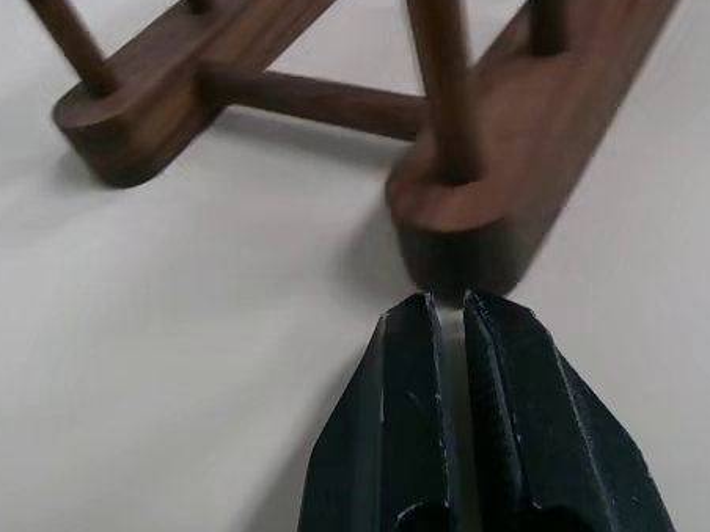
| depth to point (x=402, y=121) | 12.8 cm |
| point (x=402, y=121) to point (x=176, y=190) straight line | 6.3 cm |
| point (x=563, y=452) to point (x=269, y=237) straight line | 8.7 cm |
